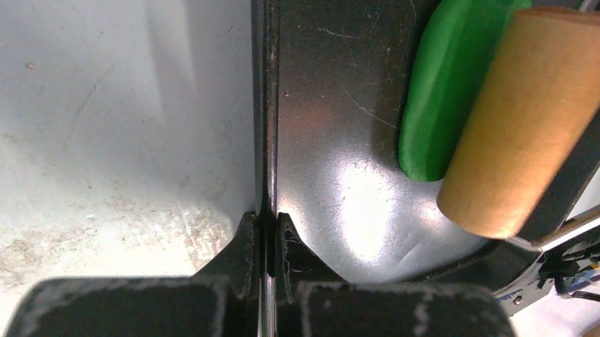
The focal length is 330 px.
**Question:** Sideways, where's the wooden roller at <537, 103> compared to the fingertips? Roughly is fine.
**Answer:** Right: 102 millimetres.

